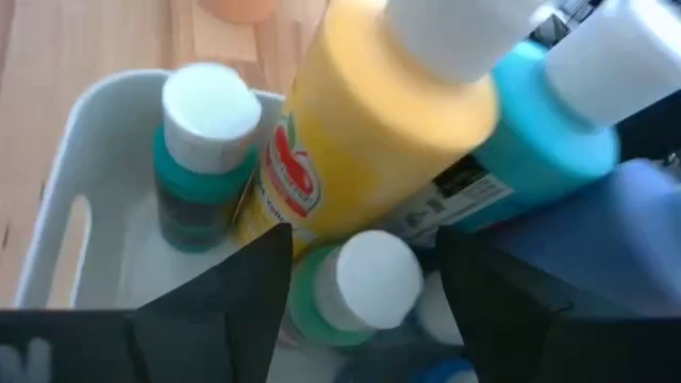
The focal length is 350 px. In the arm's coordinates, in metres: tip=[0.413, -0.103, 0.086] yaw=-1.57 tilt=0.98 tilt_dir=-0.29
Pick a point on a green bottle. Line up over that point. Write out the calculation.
Green bottle: at (351, 286)
Spot straight below the gripper: (371, 252)
Offset right in the image ~ -0.010 m
Offset up in the image ~ -0.014 m
Image right, in the arm's axes = (cos(yaw), sin(yaw)) = (cos(-1.57), sin(-1.57)) = (0.001, -1.000)
Image up, in the arm's axes = (-sin(yaw), cos(yaw)) = (1.000, 0.001)
Move = offset right * image right + offset up * image up = -0.010 * (0.001, -1.000) + (-0.014) * (1.000, 0.001) = (-0.014, 0.010) m
Goal = tip + move = (0.413, -0.103) + (-0.014, 0.010) = (0.399, -0.093) m
Distance to move = sqrt((-0.014)**2 + 0.010**2) = 0.017 m
Lined up already (within 0.02 m)? 0.017 < 0.02, so yes
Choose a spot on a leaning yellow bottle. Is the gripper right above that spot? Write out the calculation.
Leaning yellow bottle: at (384, 138)
Spot straight below the gripper: (371, 252)
Offset right in the image ~ -0.018 m (measured in the arm's xy plane; from this camera angle, the point appears right of the landing spot)
Offset up in the image ~ 0.006 m
Image right, in the arm's axes = (cos(yaw), sin(yaw)) = (cos(-1.57), sin(-1.57)) = (0.001, -1.000)
Image up, in the arm's axes = (-sin(yaw), cos(yaw)) = (1.000, 0.001)
Move = offset right * image right + offset up * image up = -0.018 * (0.001, -1.000) + 0.006 * (1.000, 0.001) = (0.006, 0.018) m
Goal = tip + move = (0.413, -0.103) + (0.006, 0.018) = (0.419, -0.085) m
Distance to move = sqrt(0.006**2 + 0.018**2) = 0.019 m
Lined up (within 0.02 m)? 0.019 < 0.02, so yes
